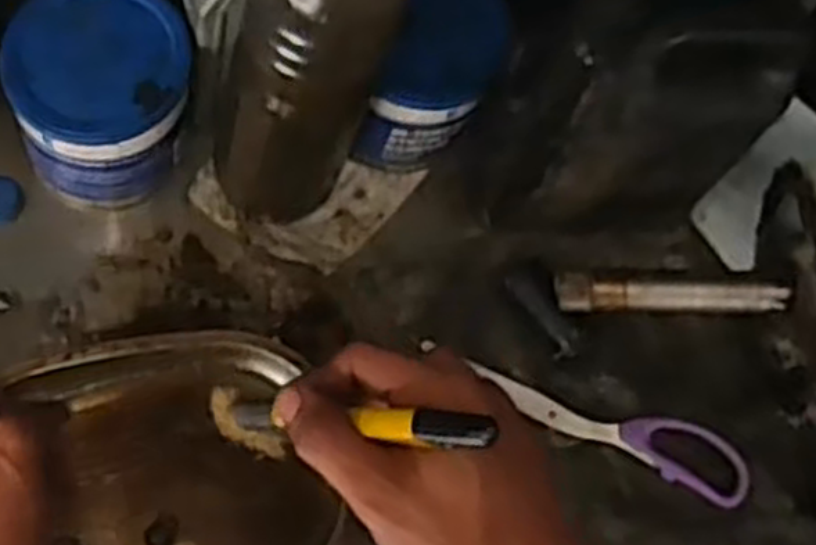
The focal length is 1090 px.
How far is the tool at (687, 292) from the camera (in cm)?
59.4
